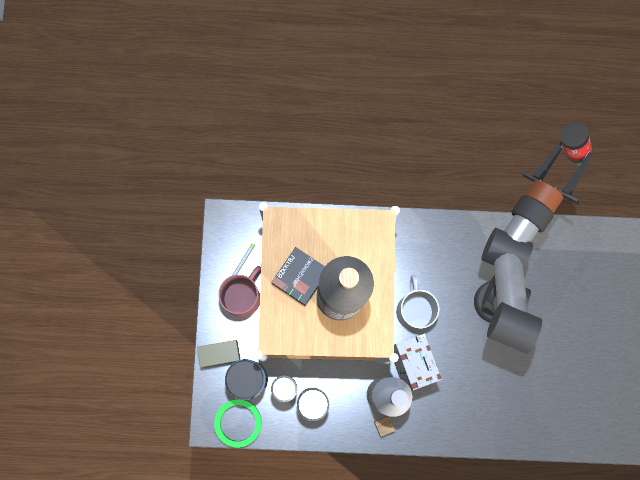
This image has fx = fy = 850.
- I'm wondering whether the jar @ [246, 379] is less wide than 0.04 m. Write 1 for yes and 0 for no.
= 0
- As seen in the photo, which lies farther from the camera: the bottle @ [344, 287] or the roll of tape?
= roll of tape
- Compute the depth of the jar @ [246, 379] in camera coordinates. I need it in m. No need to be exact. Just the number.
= 1.7
